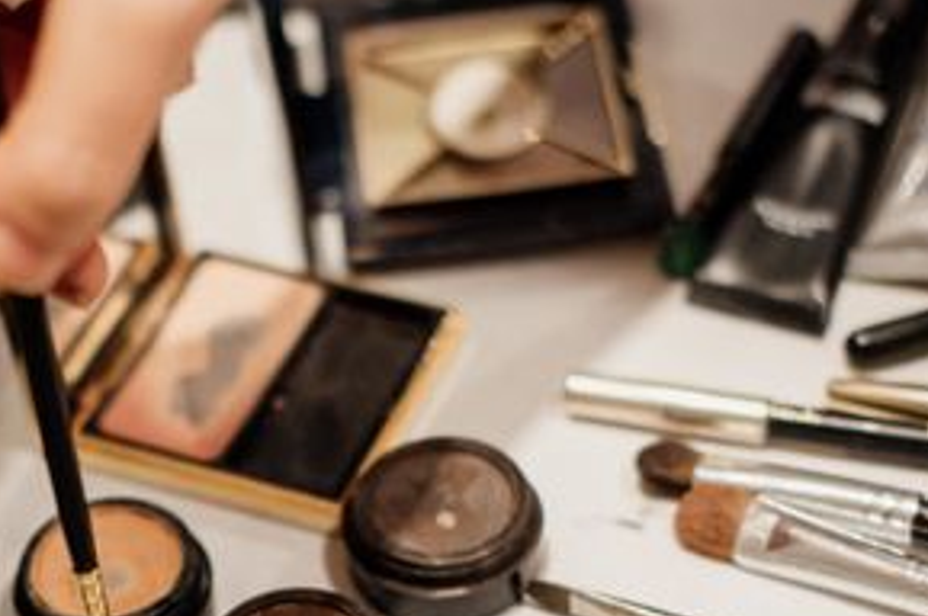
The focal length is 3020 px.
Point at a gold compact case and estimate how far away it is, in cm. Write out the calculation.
Position in the image: (245, 376)
Edges: (65, 364), (422, 389)
Span in the image = sqrt((422 - 65)**2 + (389 - 364)**2) = 358 px
Actual span ~ 7.0 cm
Distance from the camera = focal length * actual span / span in the image = 3020 * 7.0 / 358 = 59.1 cm
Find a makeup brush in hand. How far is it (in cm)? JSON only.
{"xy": [24, 309], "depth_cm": 48.5}
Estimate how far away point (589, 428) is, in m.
0.58
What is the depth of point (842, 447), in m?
0.56
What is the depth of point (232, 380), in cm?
59.6
